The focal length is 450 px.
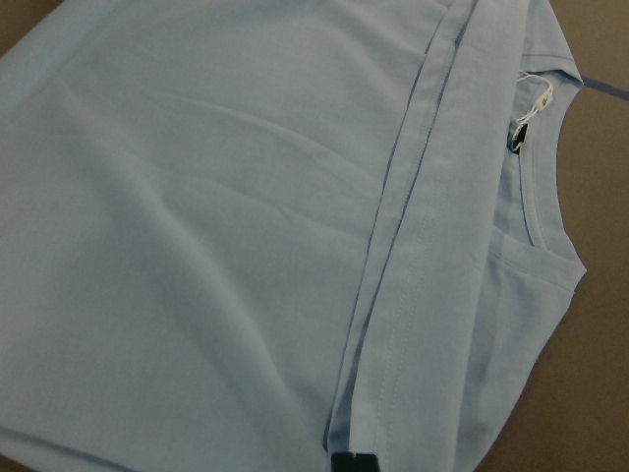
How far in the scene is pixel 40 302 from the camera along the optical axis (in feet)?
0.695

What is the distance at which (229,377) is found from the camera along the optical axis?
0.674 ft

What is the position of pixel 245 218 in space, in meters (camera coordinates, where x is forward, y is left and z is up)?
(0.247, 0.038, 0.009)

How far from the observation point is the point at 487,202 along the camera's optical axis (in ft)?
0.888

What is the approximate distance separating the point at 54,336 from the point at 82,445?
0.050 metres

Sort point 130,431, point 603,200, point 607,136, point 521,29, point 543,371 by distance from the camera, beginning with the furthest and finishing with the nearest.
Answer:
point 521,29, point 607,136, point 603,200, point 543,371, point 130,431

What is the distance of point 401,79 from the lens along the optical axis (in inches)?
12.45

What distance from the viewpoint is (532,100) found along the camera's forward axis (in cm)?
32.1

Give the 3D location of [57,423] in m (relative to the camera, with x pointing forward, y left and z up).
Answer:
(0.188, 0.107, -0.078)

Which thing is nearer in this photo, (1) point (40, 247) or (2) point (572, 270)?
(1) point (40, 247)

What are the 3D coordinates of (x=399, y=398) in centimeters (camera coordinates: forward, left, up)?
(20.3, -3.7, -7.3)

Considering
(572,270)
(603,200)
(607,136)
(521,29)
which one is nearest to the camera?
(572,270)

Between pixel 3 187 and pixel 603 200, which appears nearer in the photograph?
pixel 3 187

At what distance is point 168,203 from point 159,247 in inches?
1.08

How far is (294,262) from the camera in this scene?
23.8 centimetres

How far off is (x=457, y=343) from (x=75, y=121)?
0.245 meters

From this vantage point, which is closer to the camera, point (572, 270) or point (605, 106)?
point (572, 270)

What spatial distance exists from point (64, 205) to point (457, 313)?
212 millimetres

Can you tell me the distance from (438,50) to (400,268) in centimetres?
18.6

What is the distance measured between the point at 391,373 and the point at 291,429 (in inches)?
2.02

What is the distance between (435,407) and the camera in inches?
7.91

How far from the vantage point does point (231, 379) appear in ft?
0.673

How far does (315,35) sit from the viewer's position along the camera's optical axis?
328mm
